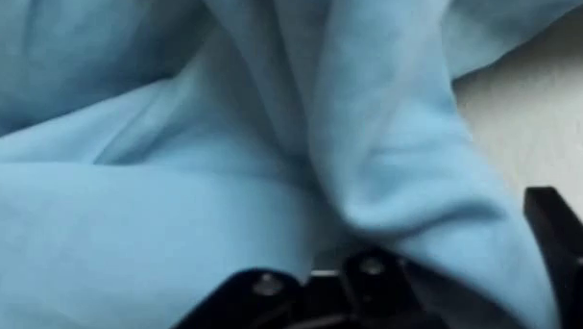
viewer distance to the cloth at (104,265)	167 millimeters
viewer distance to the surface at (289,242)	164 millimeters
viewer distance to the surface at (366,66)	121 millimeters
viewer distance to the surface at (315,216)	166 millimeters
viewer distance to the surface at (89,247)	168 millimeters
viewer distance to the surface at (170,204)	168 millimeters
